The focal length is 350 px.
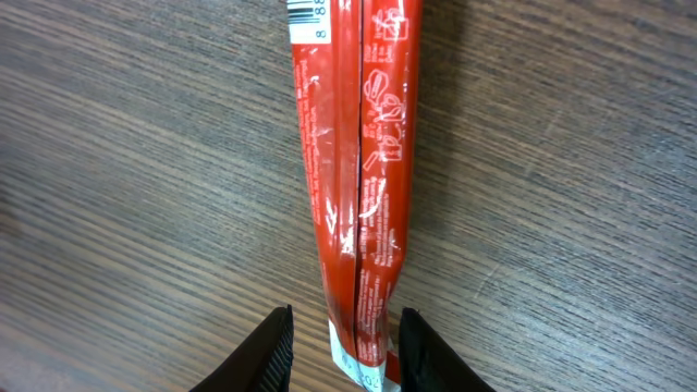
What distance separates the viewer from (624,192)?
0.080 metres

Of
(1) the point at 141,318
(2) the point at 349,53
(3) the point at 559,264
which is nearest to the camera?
(2) the point at 349,53

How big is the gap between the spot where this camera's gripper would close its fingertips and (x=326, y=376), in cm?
6.0

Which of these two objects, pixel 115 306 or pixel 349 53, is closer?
pixel 349 53

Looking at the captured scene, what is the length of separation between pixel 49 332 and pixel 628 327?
26.2 centimetres

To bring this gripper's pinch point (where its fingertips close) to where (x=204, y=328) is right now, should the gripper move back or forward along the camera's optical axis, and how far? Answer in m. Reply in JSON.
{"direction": "forward", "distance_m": 0.054}

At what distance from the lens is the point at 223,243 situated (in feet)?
0.403

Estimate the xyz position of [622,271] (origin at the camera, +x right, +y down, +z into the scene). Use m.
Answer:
(0.070, 0.019, 0.088)

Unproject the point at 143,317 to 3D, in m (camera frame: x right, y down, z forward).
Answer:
(-0.091, 0.055, 0.159)

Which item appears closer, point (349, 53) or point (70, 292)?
point (349, 53)

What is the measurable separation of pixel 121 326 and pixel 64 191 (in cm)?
7.2

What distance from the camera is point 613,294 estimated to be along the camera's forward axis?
0.092 meters

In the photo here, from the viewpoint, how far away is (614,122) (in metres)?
0.074

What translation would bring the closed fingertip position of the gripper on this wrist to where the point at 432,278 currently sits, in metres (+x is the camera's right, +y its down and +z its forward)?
(0.026, -0.010, 0.010)

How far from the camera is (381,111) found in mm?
71

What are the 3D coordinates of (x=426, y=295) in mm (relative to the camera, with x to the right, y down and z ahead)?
(25, 31, 109)

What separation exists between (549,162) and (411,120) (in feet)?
0.118

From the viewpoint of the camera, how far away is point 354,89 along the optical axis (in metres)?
0.071

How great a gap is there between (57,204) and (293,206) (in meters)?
0.104

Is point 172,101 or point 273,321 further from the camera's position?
point 172,101

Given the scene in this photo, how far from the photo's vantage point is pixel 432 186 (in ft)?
0.303

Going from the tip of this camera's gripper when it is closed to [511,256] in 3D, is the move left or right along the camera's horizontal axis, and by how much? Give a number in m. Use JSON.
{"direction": "right", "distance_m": 0.045}

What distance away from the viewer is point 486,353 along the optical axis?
11.3 cm

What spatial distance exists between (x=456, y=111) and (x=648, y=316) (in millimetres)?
75

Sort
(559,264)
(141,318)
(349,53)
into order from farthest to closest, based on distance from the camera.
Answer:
(141,318), (559,264), (349,53)

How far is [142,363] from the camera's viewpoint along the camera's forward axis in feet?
0.588
